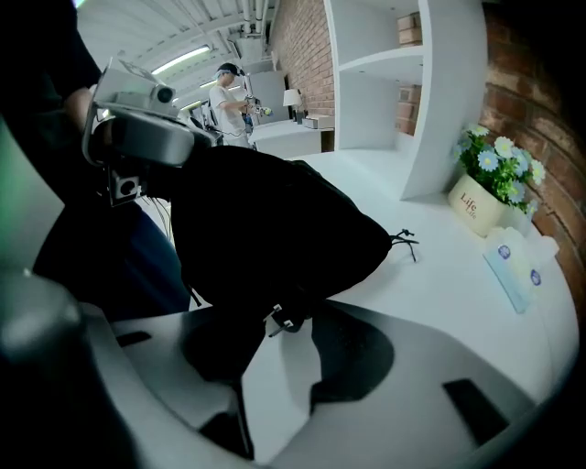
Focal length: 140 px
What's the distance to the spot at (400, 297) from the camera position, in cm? 12.2 cm.
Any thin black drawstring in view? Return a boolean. True
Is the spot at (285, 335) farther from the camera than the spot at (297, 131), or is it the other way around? The spot at (297, 131).
